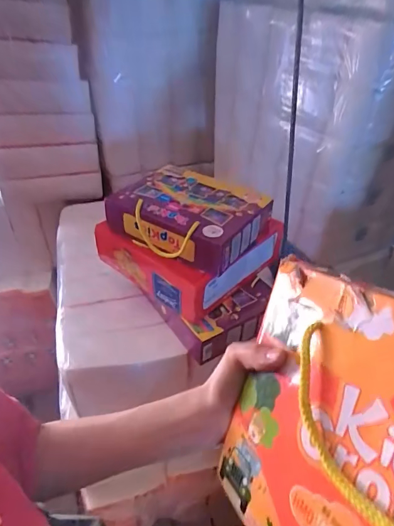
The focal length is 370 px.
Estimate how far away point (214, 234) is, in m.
0.662
